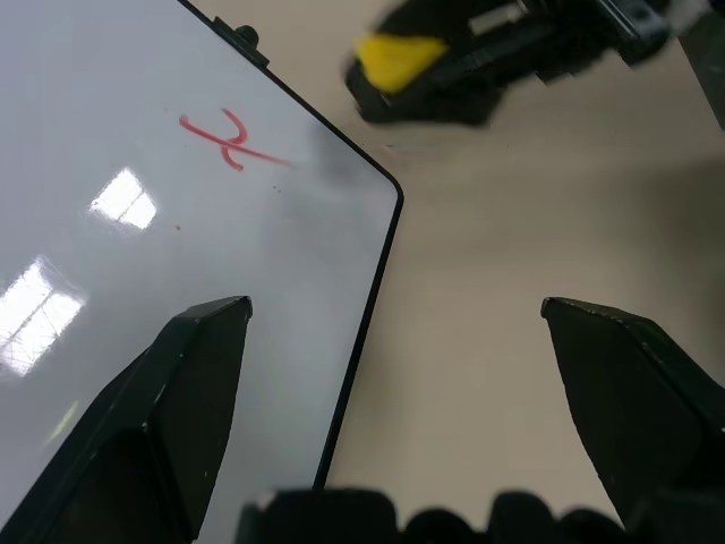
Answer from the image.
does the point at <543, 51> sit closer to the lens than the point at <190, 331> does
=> nope
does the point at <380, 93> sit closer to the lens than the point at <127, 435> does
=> nope
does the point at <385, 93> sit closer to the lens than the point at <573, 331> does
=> nope
